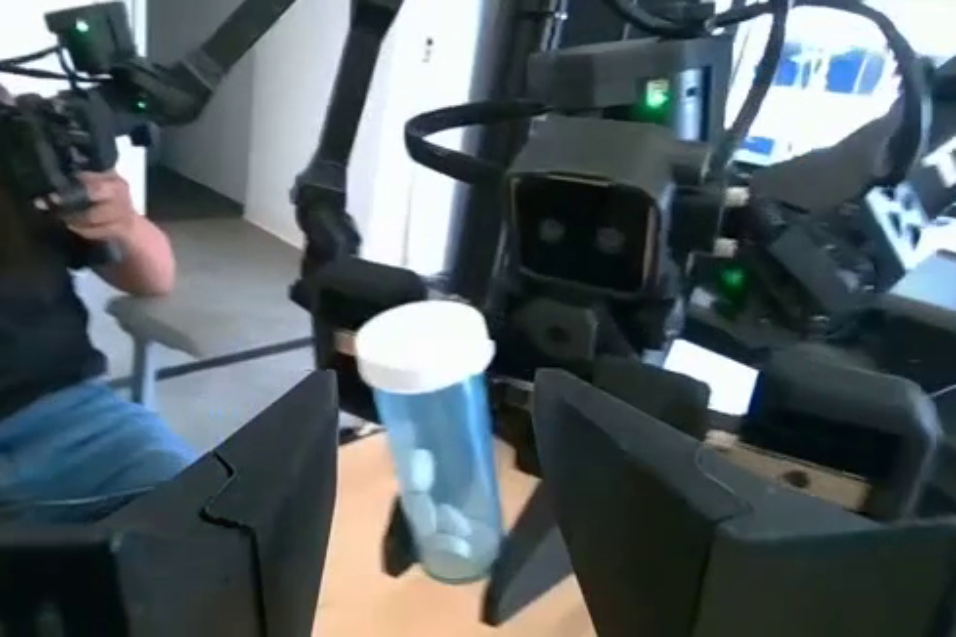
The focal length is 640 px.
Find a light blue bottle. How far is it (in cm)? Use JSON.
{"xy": [423, 344], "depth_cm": 13.3}
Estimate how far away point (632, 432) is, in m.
0.079
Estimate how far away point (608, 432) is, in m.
0.079
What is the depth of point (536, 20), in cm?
48.3
